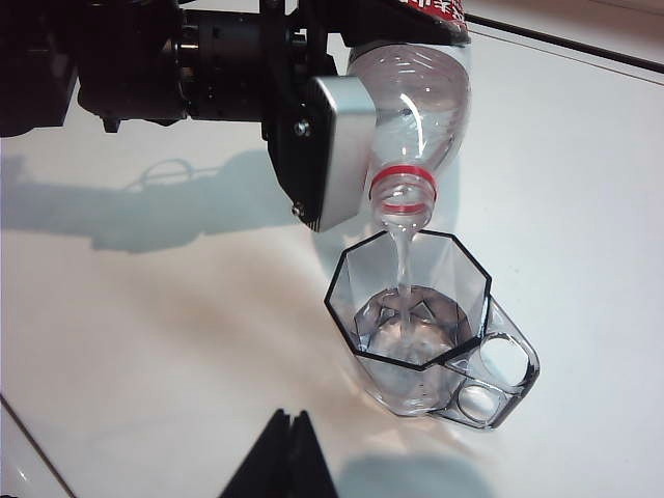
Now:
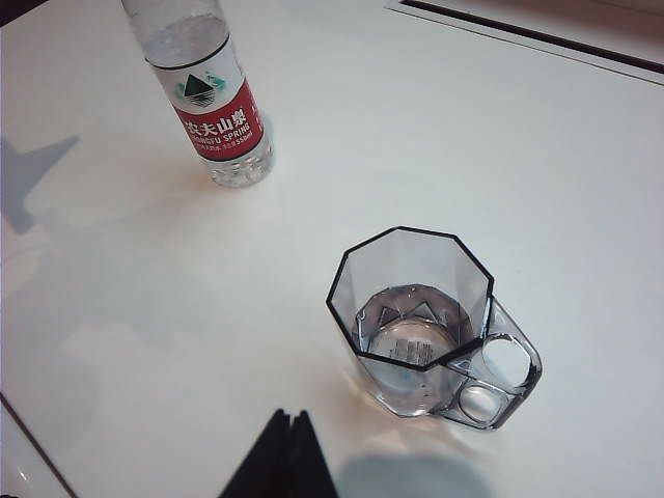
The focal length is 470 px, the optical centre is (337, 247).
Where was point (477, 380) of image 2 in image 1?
[475, 379]
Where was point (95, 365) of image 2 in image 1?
[96, 366]
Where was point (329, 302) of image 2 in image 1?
[327, 302]
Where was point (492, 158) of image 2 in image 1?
[491, 158]
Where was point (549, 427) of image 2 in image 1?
[548, 427]
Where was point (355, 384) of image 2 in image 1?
[354, 384]
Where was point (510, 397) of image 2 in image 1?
[509, 397]
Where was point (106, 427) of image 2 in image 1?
[106, 428]
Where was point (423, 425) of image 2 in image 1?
[422, 425]
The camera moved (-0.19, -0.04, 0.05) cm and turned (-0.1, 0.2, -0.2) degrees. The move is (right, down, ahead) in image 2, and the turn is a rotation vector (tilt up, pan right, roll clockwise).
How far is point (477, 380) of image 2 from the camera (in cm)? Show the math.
Same point in image 1: (475, 379)
Lens distortion: small
Corrected for the turn = (475, 379) rotated by (0.1, -0.2, 0.2) degrees = (473, 378)
Parallax in x = 473 - 477 = -4 px, too small to triangulate
Depth by eye ~ 24.7 cm
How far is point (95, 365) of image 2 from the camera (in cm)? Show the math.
Same point in image 1: (96, 366)
Lens distortion: small
Corrected for the turn = (96, 366) rotated by (0.1, -0.2, 0.2) degrees = (94, 364)
Parallax in x = 94 - 95 = -1 px, too small to triangulate
Depth by eye ~ 34.4 cm
